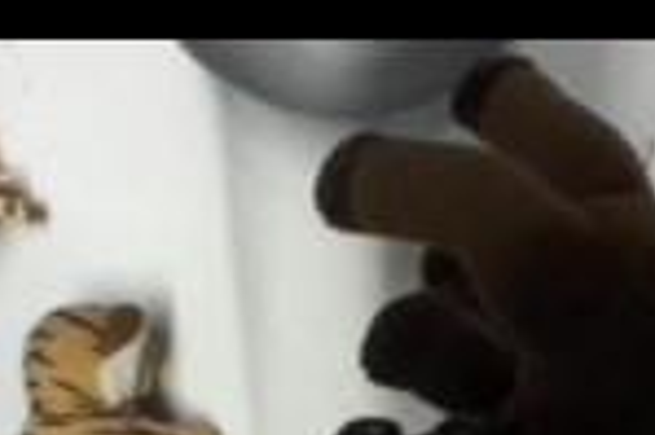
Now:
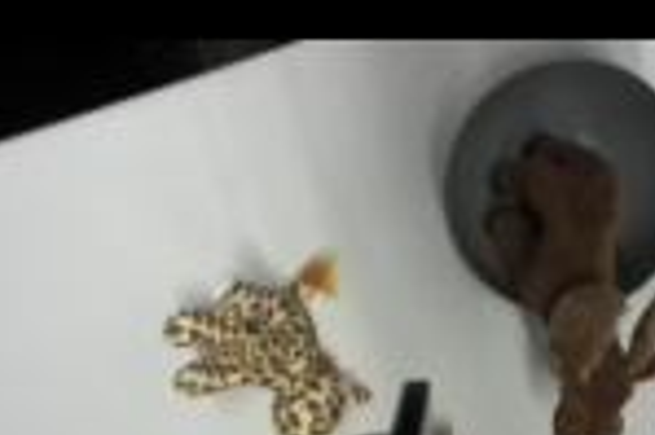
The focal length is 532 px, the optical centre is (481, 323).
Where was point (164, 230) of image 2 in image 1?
out of view
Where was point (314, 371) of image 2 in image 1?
out of view
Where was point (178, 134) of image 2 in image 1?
out of view
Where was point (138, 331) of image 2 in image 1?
out of view
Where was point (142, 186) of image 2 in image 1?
out of view
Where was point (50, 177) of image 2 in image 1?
out of view
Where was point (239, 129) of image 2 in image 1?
out of view
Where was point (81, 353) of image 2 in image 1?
out of view
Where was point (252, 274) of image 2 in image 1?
out of view
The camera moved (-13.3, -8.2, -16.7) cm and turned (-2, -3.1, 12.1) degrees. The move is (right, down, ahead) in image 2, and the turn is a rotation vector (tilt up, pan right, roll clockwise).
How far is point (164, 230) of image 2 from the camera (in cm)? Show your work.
Same point in image 1: out of view, so can't triangulate
Estimated depth ~ 43.0 cm
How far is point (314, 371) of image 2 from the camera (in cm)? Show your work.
Same point in image 1: out of view, so can't triangulate
Estimated depth ~ 42.4 cm
